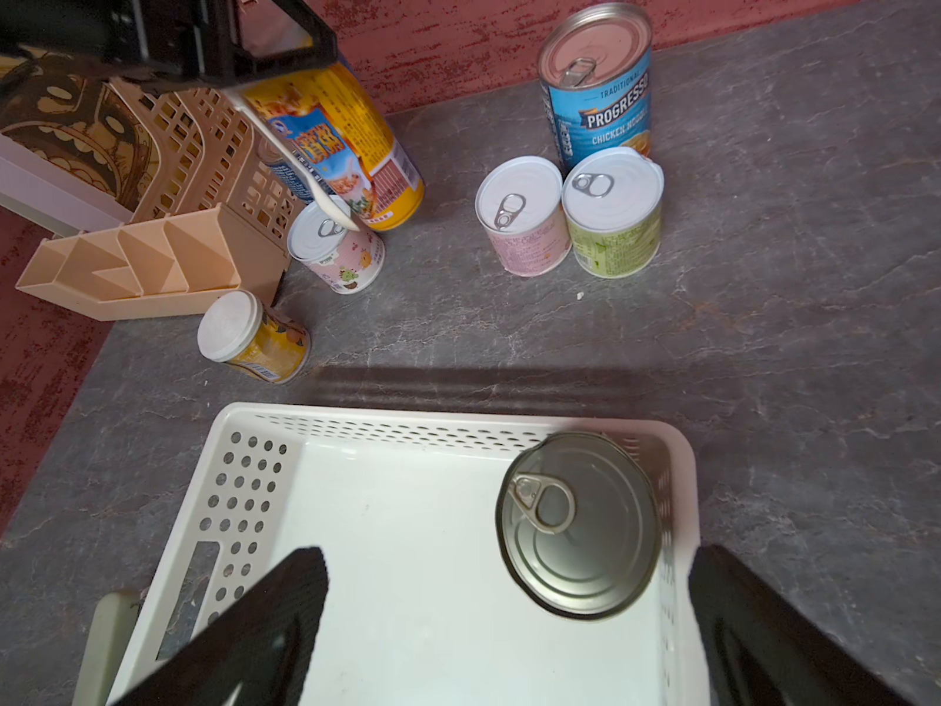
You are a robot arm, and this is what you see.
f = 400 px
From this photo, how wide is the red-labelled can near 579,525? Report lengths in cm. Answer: 7.2
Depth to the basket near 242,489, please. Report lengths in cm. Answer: 31.8
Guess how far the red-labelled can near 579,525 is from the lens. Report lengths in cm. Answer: 17.8
